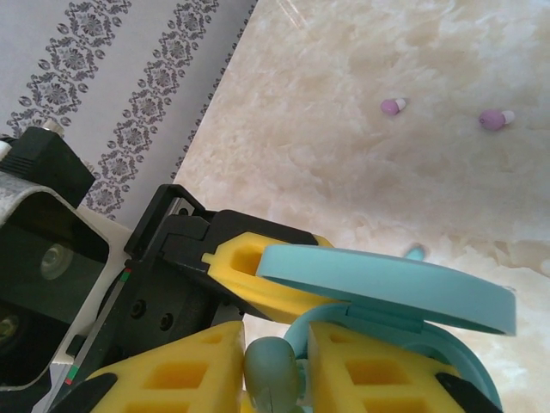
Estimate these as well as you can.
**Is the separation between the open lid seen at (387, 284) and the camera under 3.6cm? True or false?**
False.

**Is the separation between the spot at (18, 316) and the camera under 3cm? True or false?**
False.

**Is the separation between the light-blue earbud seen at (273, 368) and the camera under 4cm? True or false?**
False.

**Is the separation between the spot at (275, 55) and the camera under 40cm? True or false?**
False.

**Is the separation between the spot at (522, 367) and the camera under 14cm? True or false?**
False.

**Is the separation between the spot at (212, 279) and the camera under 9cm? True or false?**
False.

